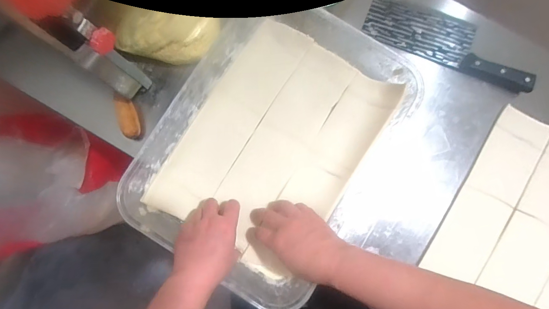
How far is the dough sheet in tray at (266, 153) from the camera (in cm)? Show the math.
Edges: (359, 70), (240, 261)
Actual size: about 33.8 cm
Size in pixels = sqrt((359 - 240)^2 + (261 - 70)^2) = 225 px
Focal length: about 300 px
Distance = focal length * actual size / size in pixels = 300 * 33.8 / 225 = 45.1 cm
